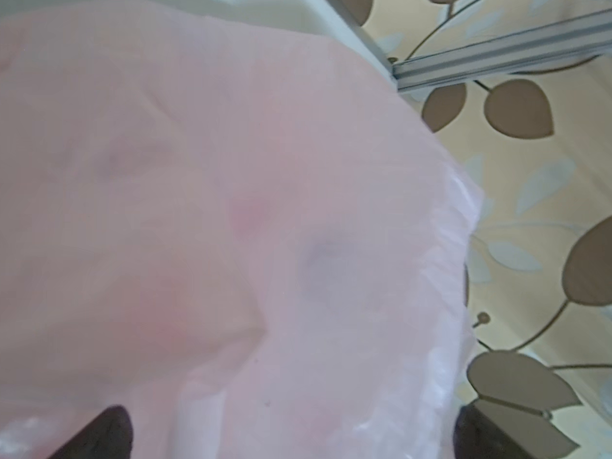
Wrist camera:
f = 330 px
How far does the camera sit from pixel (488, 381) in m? ~0.502m
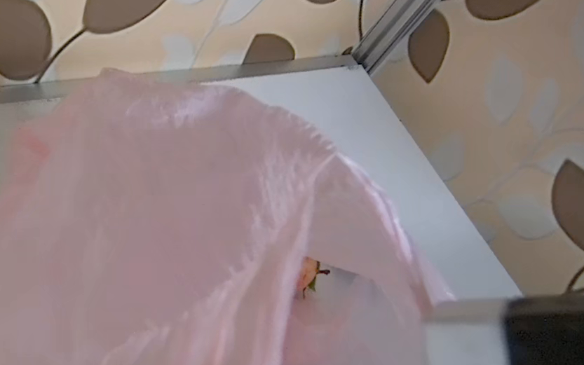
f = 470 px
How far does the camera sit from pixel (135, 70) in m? ~0.522m
